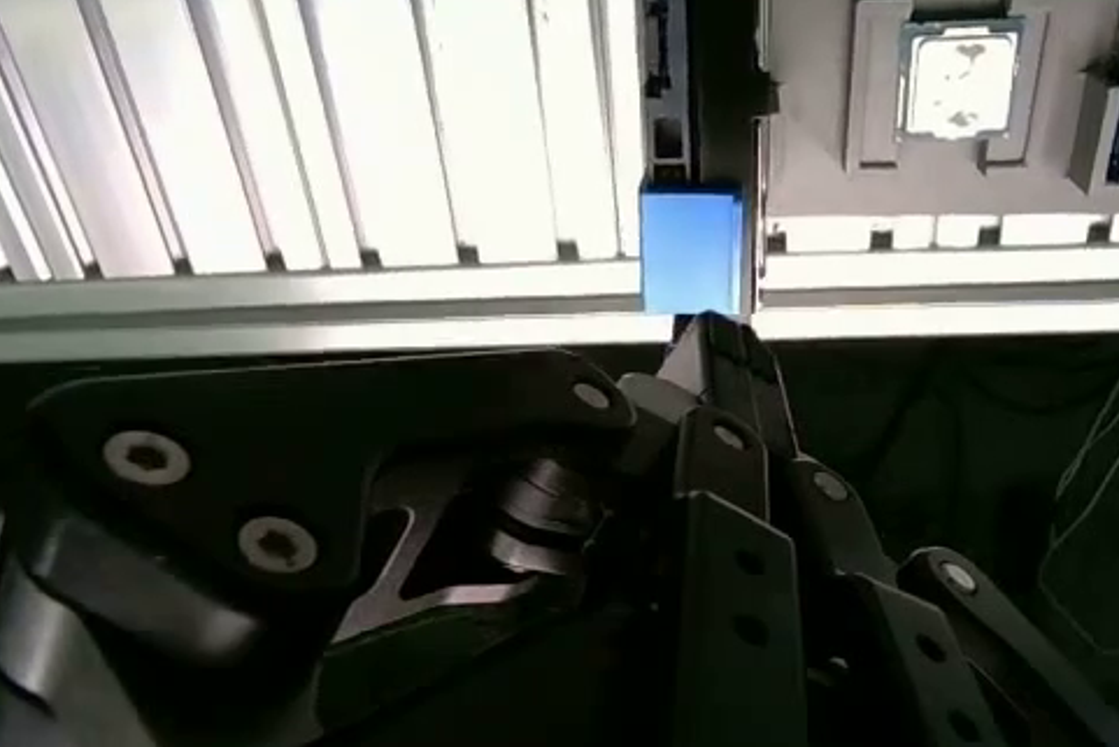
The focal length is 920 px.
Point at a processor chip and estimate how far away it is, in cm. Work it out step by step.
Position in the image: (954, 66)
Endpoints: (958, 24), (958, 138)
Size in pixels = 138 − 24 = 114 px
Physical size ≈ 3.5 cm
Depth = focal length × physical size ÷ size in pixels = 920 × 3.5 ÷ 114 = 28.2 cm
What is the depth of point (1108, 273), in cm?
34.8
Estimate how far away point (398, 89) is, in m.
0.328
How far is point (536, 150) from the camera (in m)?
0.337
